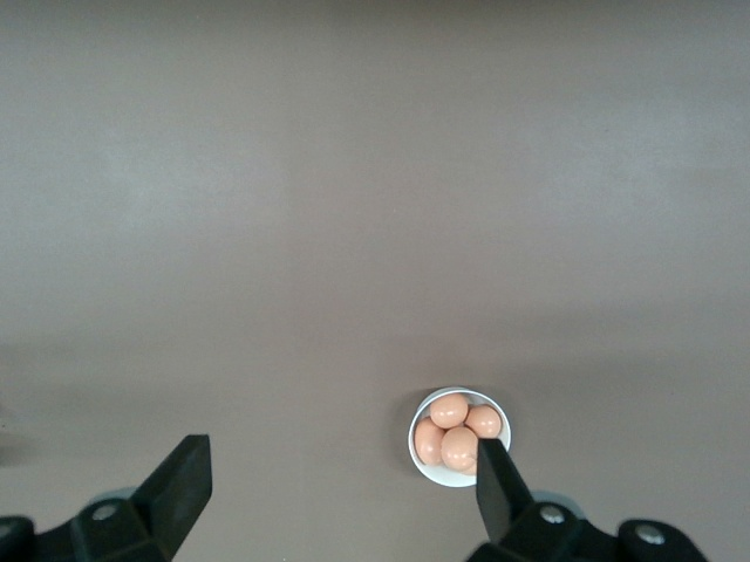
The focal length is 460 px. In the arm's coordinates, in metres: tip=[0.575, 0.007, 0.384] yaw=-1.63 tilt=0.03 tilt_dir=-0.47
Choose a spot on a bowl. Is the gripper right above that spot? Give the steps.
Bowl: at (441, 474)
Spot straight below the gripper: (362, 303)
Gap right in the image ≈ 0.090 m
Gap up in the image ≈ -0.197 m
Image right, in the arm's axes = (cos(yaw), sin(yaw)) = (cos(-1.63), sin(-1.63)) = (-0.059, -0.998)
Image up, in the arm's axes = (-sin(yaw), cos(yaw)) = (0.998, -0.059)
Move = gap right · image right + gap up · image up = 0.090 · (-0.059, -0.998) + (-0.197) · (0.998, -0.059) = (-0.202, -0.078) m
New position = tip + move = (0.575, 0.007) + (-0.202, -0.078) = (0.373, -0.071) m
Distance to move = √((-0.202)² + (-0.078)²) = 0.217 m
Lined up (within 0.02 m)? 0.217 ≥ 0.02, so no
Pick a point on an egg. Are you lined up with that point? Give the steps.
Egg: at (449, 410)
Spot straight below the gripper: (362, 303)
Gap right in the image ≈ 0.097 m
Gap up in the image ≈ -0.117 m
Image right, in the arm's axes = (cos(yaw), sin(yaw)) = (cos(-1.63), sin(-1.63)) = (-0.059, -0.998)
Image up, in the arm's axes = (-sin(yaw), cos(yaw)) = (0.998, -0.059)
Move = gap right · image right + gap up · image up = 0.097 · (-0.059, -0.998) + (-0.117) · (0.998, -0.059) = (-0.122, -0.090) m
New position = tip + move = (0.575, 0.007) + (-0.122, -0.090) = (0.453, -0.083) m
Distance to move = √((-0.122)² + (-0.090)²) = 0.152 m
Lined up (within 0.02 m)? 0.152 ≥ 0.02, so no
